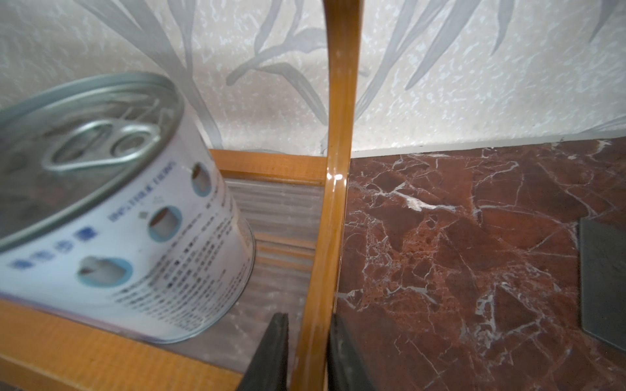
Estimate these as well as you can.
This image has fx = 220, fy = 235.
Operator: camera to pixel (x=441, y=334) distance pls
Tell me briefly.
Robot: Around 22 cm.
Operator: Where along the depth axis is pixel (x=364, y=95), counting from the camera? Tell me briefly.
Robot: Approximately 35 cm.
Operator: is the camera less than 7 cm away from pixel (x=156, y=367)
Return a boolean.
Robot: False
